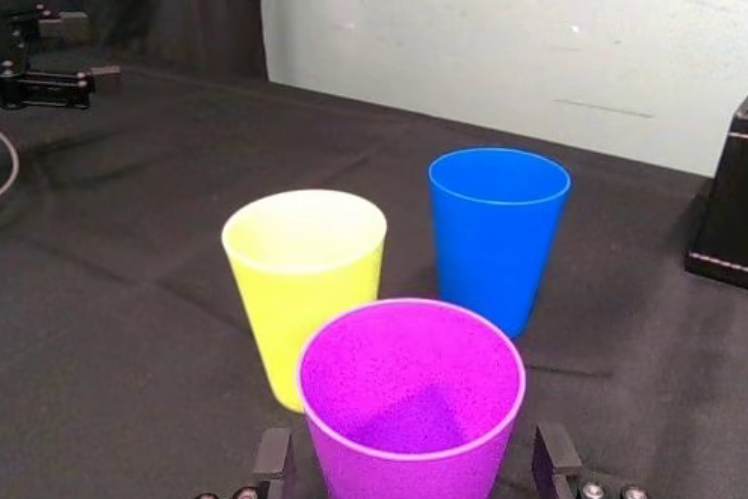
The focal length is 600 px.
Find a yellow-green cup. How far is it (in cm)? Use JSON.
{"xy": [306, 283], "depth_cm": 20.9}
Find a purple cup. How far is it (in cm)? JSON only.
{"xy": [408, 425], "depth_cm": 21.3}
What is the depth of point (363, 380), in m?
0.200
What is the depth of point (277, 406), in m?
0.264
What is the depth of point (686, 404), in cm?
26.1
